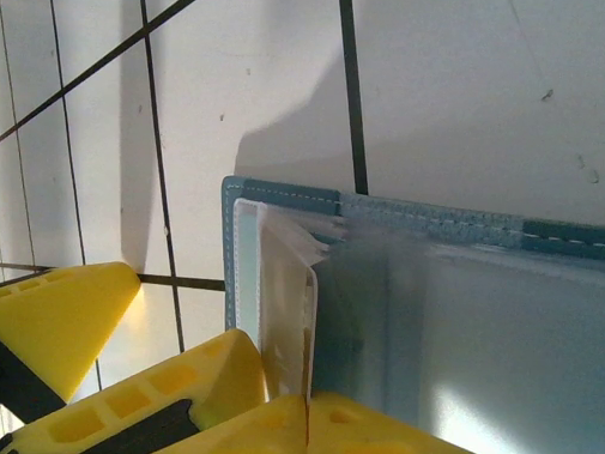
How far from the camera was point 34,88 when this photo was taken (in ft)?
0.959

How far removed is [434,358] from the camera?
106 mm

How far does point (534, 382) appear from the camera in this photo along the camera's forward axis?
91 millimetres

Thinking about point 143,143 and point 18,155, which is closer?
point 143,143

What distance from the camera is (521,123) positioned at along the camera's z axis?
0.091 m

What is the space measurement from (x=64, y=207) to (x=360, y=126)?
0.222 metres

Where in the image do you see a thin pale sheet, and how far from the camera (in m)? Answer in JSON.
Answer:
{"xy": [308, 312], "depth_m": 0.105}

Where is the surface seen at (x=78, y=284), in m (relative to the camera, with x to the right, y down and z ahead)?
(-0.094, 0.024, 0.196)

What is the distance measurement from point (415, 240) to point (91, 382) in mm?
242

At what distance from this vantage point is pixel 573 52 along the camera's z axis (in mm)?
83

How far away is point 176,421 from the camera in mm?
98

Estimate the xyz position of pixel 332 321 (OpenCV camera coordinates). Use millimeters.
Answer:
(7, 24, 118)

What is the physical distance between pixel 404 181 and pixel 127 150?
14.3 cm

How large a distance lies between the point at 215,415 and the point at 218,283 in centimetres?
6.9

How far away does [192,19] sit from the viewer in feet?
0.540

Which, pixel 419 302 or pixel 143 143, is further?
pixel 143 143

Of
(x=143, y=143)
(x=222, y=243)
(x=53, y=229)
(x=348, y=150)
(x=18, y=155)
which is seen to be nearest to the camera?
(x=348, y=150)

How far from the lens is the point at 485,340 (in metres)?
0.097
